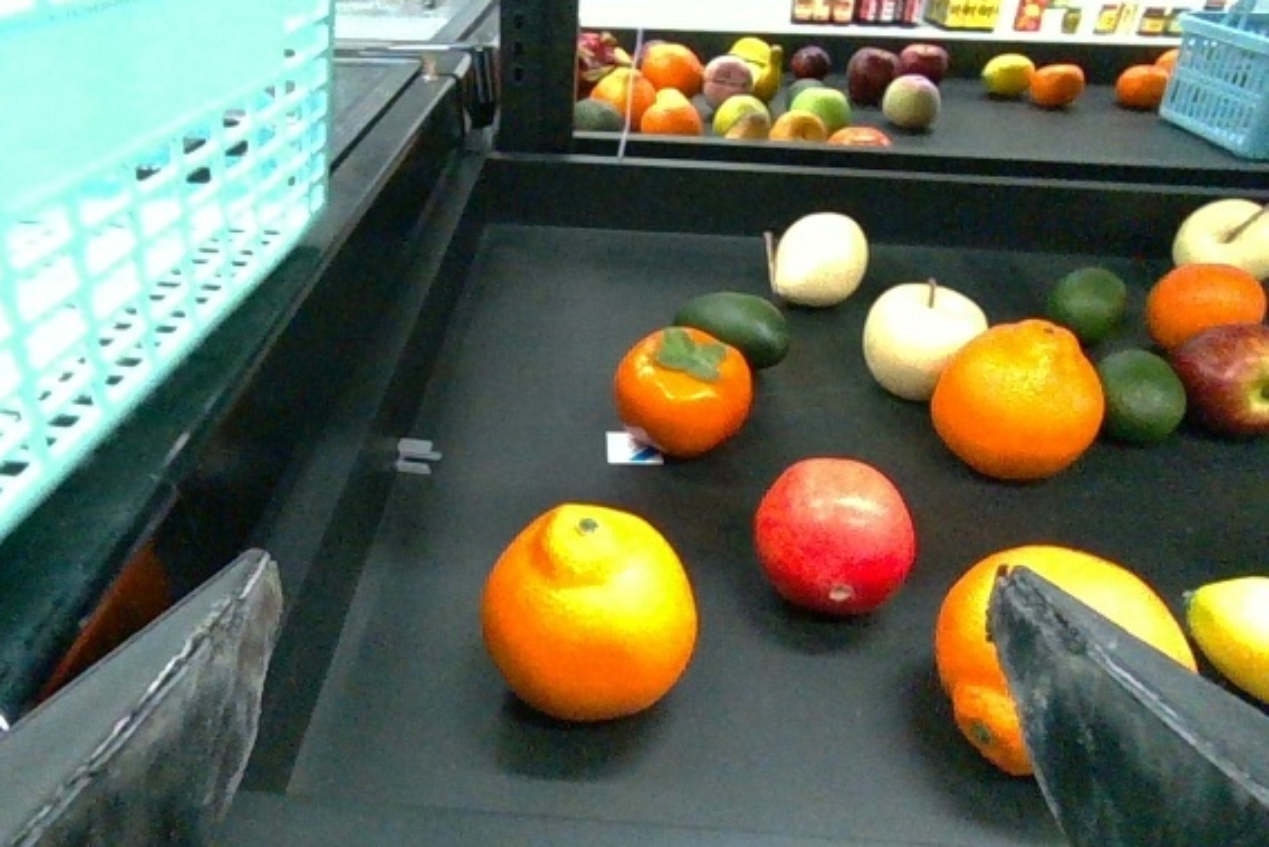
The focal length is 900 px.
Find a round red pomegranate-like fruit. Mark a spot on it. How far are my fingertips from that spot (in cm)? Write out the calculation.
Where the fingertips would meet: at (630, 590), depth ≈ 10.2 cm
Round red pomegranate-like fruit: at (838, 533), depth ≈ 45.8 cm
Forward = object depth − fingertip depth = 45.8 − 10.2 = 35.6 cm
Right of the fingertips ≈ 13.8 cm
Down from the fingertips ≈ 4.6 cm
Total distance = √(forward² + right² + down²) = √(35.6² + 13.8² + 4.6²) = 38.5 cm
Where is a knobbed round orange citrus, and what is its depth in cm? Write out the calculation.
Position in the image: (588, 613)
Edge pixels: (481, 612), (695, 612)
Apparent size = 695 − 481 = 214 px
True size ≈ 10.0 cm
Depth = focal length × true size ÷ apparent size = 900 × 10.0 ÷ 214 = 42.1 cm
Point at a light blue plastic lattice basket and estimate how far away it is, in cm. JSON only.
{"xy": [65, 191], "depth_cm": 24.5}
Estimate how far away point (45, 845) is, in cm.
6.2
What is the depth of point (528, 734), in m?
0.419
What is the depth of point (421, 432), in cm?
64.7
